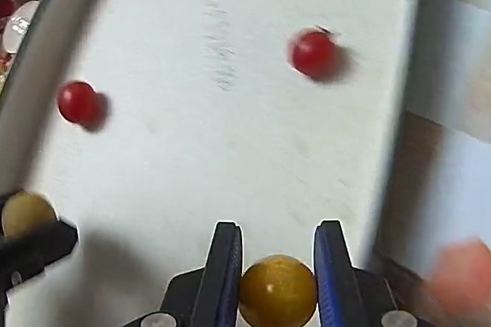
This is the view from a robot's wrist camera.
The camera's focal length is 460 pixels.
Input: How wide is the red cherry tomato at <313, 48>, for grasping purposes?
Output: around 2.2 cm
